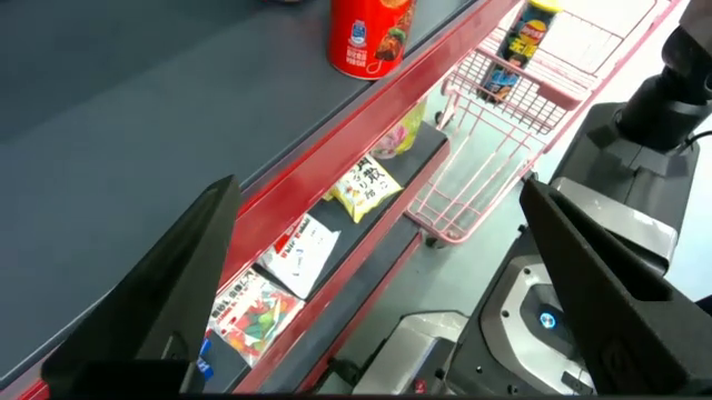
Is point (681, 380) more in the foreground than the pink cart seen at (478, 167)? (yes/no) yes
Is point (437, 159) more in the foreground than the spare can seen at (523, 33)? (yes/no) no
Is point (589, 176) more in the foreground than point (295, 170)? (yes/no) no
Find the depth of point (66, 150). 23.4 centimetres
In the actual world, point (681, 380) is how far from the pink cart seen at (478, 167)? 147.3 centimetres
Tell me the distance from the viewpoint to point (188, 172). 23.3 centimetres
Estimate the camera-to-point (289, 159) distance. 24.9 centimetres
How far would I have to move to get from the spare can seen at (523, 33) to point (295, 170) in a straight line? 63.7 centimetres
